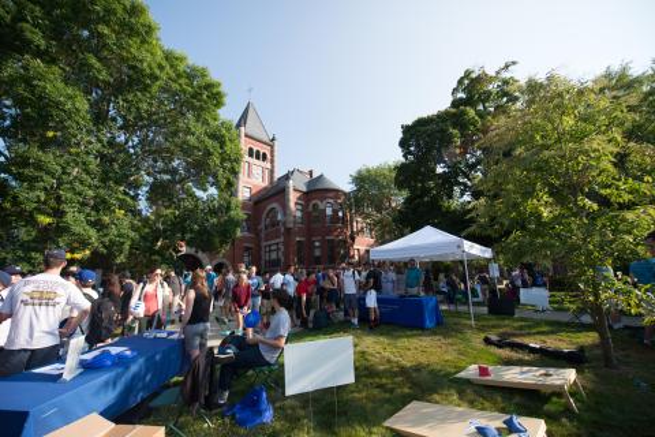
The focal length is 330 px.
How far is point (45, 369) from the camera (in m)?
3.632
